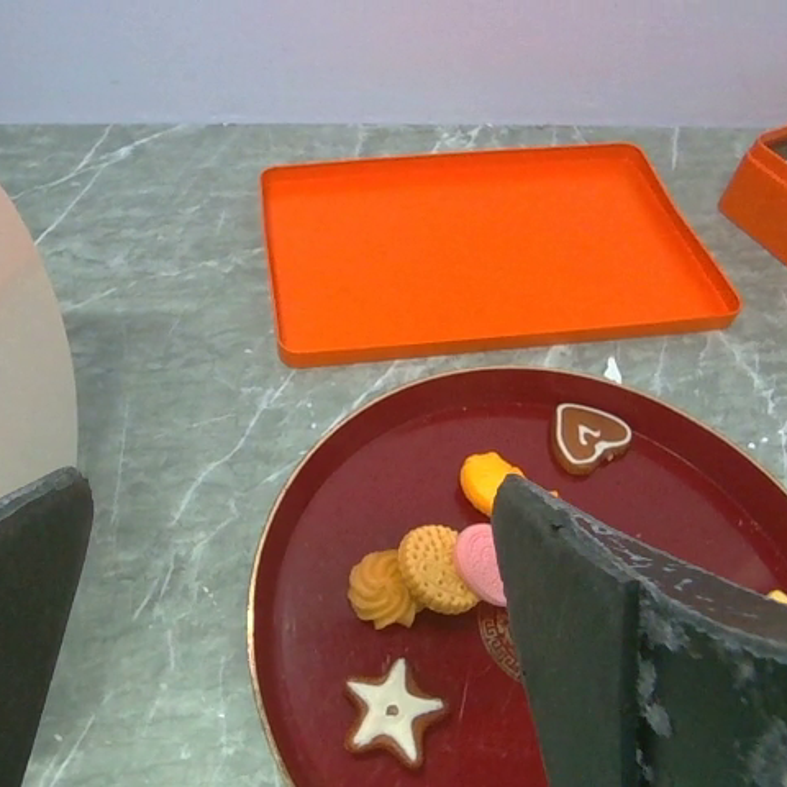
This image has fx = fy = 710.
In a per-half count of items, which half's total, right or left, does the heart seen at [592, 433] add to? right
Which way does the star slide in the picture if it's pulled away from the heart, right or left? left
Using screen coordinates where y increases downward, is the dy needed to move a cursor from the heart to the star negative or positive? positive
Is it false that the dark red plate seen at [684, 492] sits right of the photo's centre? no
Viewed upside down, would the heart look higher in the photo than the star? no
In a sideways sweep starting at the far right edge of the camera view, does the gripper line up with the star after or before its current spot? before
